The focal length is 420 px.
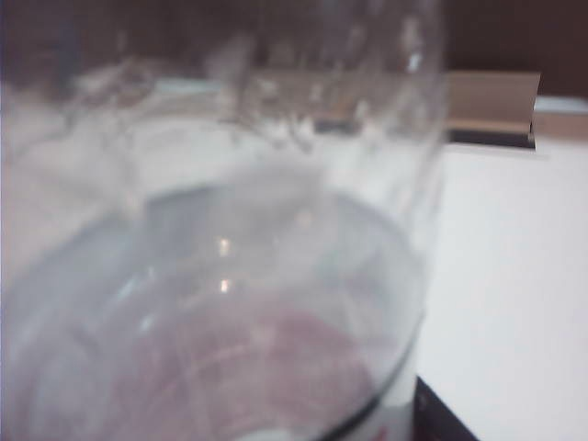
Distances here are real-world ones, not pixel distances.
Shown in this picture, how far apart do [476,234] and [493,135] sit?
21.9 centimetres

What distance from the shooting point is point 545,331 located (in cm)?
21.6

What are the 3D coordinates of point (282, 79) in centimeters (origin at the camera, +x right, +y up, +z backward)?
(-2.6, 21.4, -64.0)

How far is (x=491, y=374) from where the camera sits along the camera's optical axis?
194mm

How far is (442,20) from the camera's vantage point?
48.9 cm

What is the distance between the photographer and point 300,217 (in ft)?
1.517

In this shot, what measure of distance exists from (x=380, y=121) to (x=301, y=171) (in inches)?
7.01

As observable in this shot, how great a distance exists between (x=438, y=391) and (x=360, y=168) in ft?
1.270

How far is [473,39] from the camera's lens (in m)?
0.489

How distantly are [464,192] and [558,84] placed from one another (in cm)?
24.5

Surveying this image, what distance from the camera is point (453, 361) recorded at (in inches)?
7.95

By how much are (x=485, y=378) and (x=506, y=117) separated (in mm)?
397

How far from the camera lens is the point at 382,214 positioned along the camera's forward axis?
0.460 meters

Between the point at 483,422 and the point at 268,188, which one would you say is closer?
the point at 483,422

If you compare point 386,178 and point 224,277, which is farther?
point 386,178

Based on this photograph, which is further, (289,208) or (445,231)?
(289,208)

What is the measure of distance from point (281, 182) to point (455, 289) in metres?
0.307

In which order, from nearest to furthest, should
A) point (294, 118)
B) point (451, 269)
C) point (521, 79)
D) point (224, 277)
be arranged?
point (451, 269) → point (224, 277) → point (521, 79) → point (294, 118)

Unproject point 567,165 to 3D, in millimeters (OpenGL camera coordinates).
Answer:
(247, 49, -387)

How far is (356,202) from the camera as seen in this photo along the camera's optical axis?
1.591 feet

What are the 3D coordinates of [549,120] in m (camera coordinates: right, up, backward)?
(0.298, 0.117, -0.500)

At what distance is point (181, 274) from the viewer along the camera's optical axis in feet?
1.277

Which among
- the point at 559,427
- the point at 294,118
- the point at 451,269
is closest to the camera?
the point at 559,427
